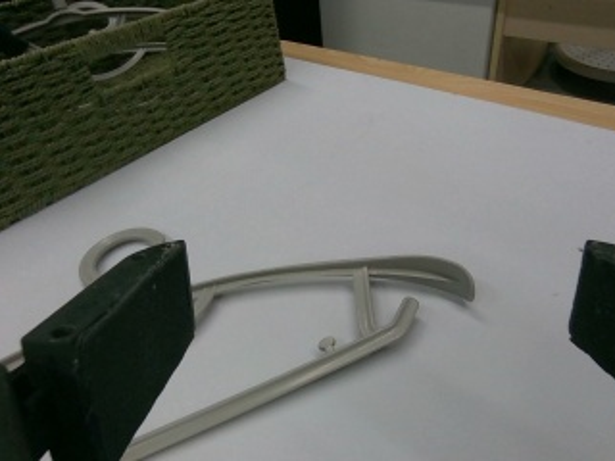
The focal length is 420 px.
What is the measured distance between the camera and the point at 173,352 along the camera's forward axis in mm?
85

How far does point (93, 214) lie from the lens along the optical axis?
1.287 feet

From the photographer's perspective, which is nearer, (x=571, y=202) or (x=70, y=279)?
(x=571, y=202)

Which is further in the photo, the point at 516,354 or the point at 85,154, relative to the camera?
the point at 85,154

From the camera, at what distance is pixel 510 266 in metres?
0.270

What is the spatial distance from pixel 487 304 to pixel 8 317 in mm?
327

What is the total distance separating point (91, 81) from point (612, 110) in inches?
20.64

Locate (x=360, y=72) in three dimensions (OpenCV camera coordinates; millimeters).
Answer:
(75, -223, 582)

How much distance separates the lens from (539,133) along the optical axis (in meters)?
0.380

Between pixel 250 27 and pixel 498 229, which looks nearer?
pixel 498 229

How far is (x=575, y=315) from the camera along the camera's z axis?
8.7 centimetres

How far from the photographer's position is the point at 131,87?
1.385ft

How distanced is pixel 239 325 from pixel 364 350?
8.5 cm

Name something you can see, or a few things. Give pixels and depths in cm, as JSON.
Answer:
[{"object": "basket", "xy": [81, 116], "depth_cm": 40.1}]

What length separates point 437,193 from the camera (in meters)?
0.339

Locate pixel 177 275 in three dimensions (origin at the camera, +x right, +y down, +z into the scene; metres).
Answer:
(-0.026, 0.009, 0.087)

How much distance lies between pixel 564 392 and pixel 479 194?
0.556 feet

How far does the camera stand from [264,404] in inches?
8.99
